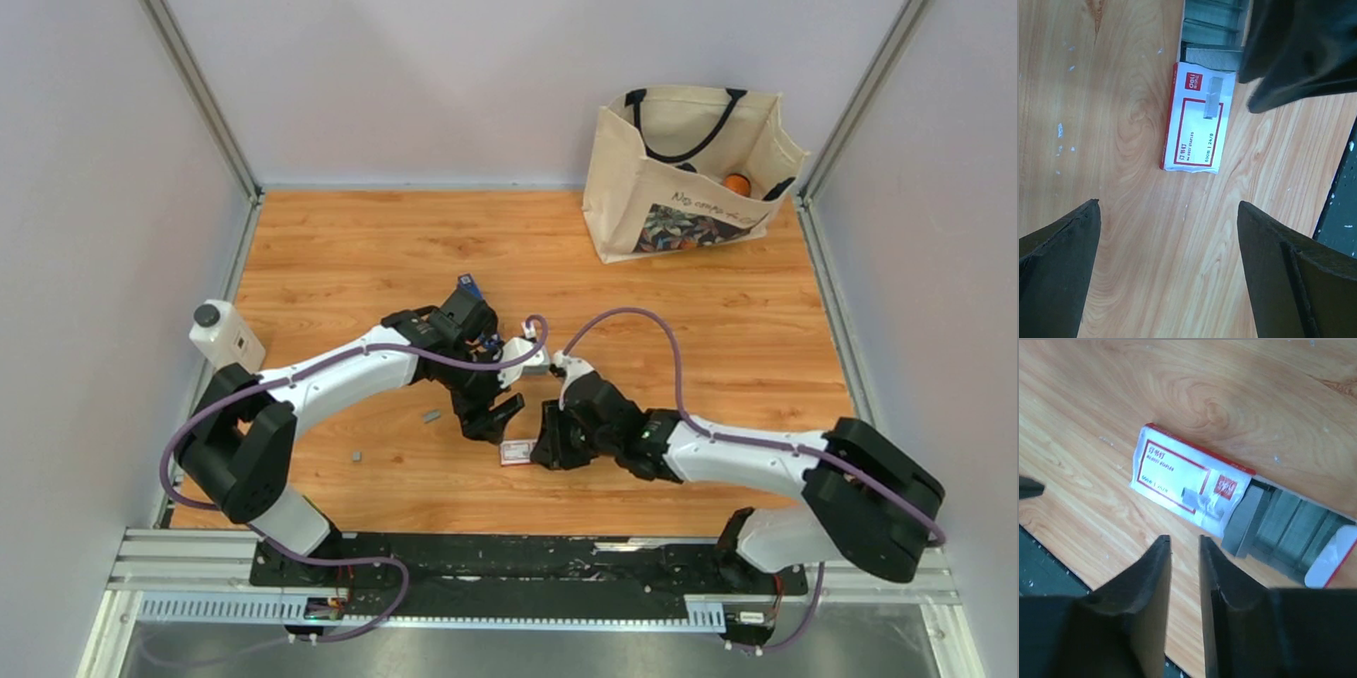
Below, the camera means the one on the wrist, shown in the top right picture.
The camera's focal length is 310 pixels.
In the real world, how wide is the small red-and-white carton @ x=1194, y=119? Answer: 3.8 cm
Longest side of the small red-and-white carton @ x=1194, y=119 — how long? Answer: 6.6 cm
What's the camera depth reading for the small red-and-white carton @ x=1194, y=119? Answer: 19.2 cm
